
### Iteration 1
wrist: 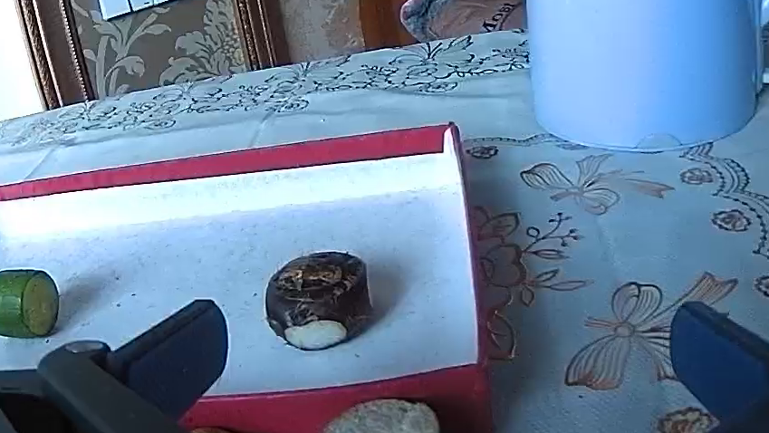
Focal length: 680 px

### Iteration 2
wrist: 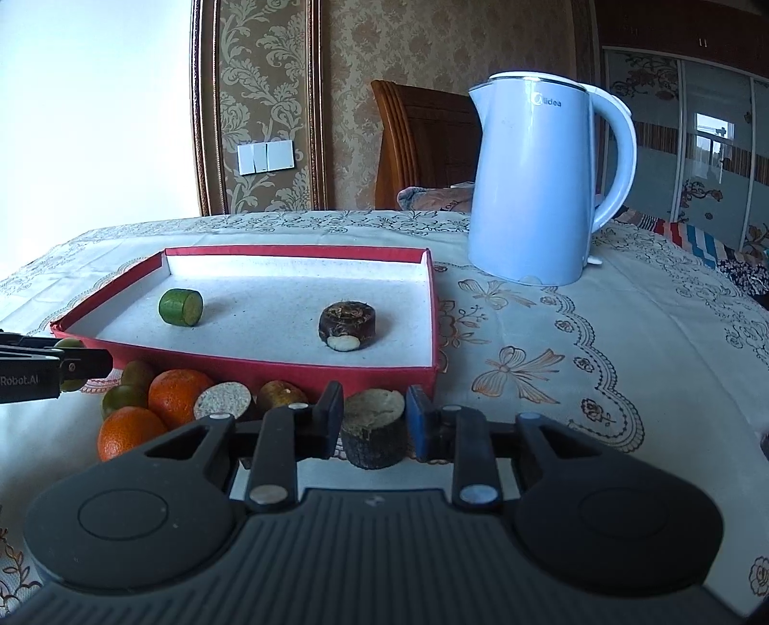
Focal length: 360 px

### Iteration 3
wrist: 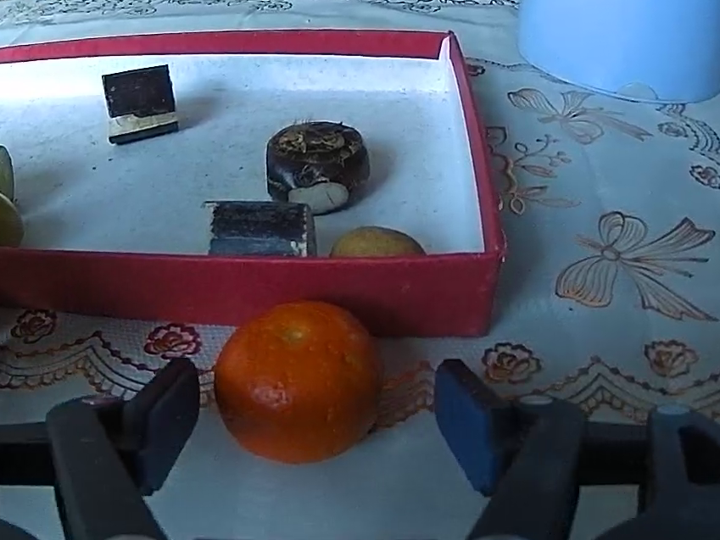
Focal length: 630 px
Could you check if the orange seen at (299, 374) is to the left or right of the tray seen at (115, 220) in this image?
right
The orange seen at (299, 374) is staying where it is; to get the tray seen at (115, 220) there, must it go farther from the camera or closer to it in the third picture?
closer
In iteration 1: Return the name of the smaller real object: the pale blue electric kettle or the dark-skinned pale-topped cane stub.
dark-skinned pale-topped cane stub
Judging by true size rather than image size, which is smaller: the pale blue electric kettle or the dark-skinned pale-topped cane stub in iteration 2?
dark-skinned pale-topped cane stub
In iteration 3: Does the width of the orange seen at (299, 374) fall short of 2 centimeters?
no
